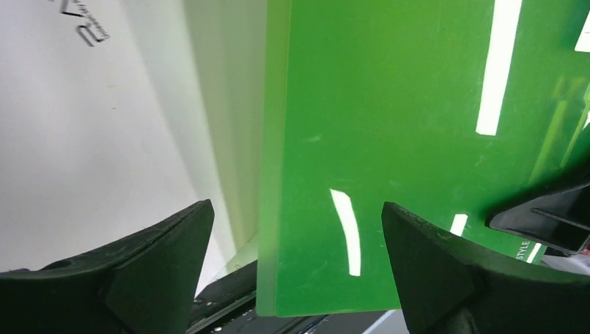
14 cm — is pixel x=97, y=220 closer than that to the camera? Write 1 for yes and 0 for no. 0
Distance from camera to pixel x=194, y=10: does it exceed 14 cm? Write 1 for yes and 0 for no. 1
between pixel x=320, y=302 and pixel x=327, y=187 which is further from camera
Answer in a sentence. My answer is pixel x=320, y=302.
